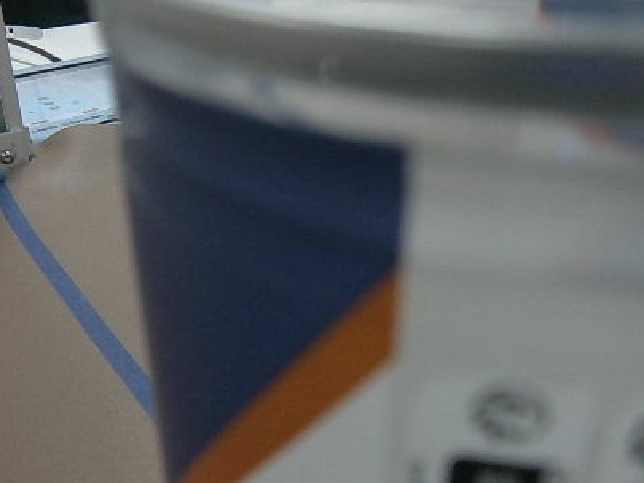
Can you tell how far point <64, 369> is from the camera? Roughly is fine. Tell me briefly.
=> Roughly 33 centimeters from the viewpoint.
Can you tell how far point <420, 445> is from the camera? Roughly is fine. Tell me briefly.
=> Roughly 11 centimeters from the viewpoint.
Can you tell how far point <180, 459> is from the camera? Roughly is fine. Tell me briefly.
=> Roughly 15 centimeters from the viewpoint.
